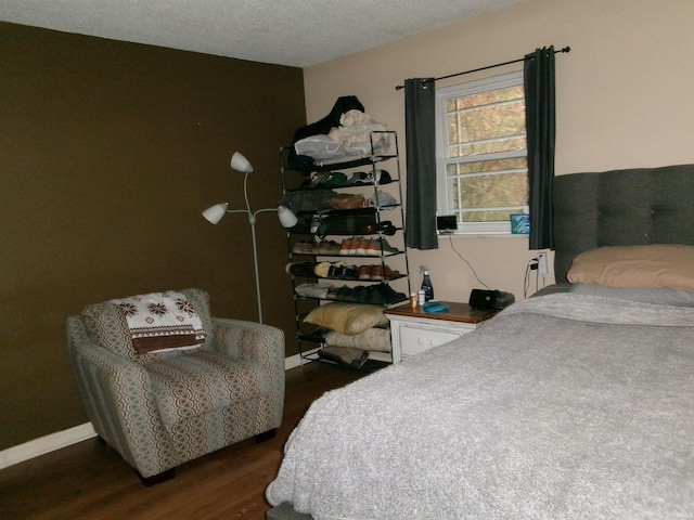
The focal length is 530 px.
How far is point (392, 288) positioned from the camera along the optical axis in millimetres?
3996

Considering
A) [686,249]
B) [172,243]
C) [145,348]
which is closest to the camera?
[686,249]

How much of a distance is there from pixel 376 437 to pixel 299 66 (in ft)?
12.2

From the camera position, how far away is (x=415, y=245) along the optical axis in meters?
3.72

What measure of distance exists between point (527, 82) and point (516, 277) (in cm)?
119

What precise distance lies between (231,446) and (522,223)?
218 cm

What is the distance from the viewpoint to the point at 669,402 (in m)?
1.33

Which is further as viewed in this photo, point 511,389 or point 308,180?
point 308,180

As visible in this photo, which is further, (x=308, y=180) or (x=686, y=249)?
(x=308, y=180)

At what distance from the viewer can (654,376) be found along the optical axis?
1.52m

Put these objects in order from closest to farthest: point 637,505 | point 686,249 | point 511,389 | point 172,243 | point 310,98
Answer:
point 637,505 < point 511,389 < point 686,249 < point 172,243 < point 310,98

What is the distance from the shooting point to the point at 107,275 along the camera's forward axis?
3.39m

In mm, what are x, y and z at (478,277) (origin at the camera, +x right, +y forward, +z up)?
(896, 3604, -122)

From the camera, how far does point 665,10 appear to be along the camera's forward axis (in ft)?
8.82

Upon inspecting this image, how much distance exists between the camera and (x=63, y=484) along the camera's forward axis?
2.72m

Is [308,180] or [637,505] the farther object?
[308,180]

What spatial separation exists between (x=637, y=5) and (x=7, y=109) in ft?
11.4

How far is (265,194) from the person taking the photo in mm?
4223

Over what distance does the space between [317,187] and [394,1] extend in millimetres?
1474

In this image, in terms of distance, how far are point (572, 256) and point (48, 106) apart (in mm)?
3175

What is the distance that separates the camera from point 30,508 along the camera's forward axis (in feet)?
8.23

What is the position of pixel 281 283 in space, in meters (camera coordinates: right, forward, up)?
(-0.54, 4.36, -0.19)

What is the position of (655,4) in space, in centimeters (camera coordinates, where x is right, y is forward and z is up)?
(158, 271, 131)
